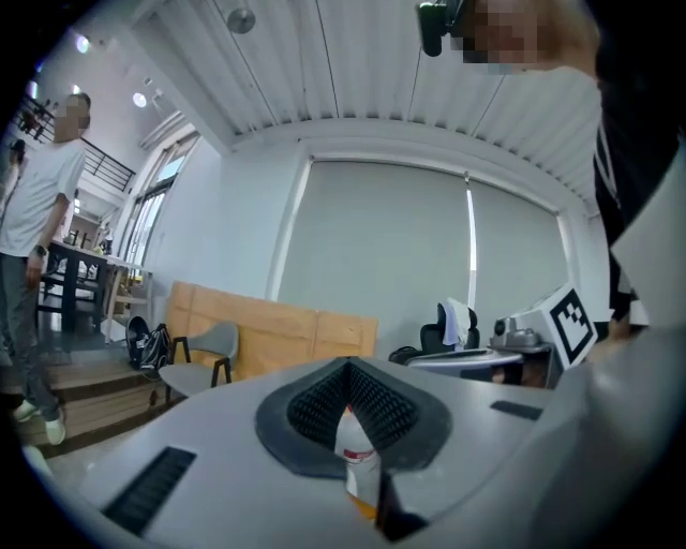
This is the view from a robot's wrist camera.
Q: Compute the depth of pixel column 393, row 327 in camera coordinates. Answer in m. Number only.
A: 1.248
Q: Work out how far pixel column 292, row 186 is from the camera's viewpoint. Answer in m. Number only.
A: 1.364
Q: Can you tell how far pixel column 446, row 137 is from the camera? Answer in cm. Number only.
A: 119.9
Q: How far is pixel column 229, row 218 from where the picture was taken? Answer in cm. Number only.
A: 136.2
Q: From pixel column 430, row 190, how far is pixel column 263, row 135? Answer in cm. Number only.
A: 200.0
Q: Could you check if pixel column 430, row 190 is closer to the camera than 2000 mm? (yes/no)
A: yes
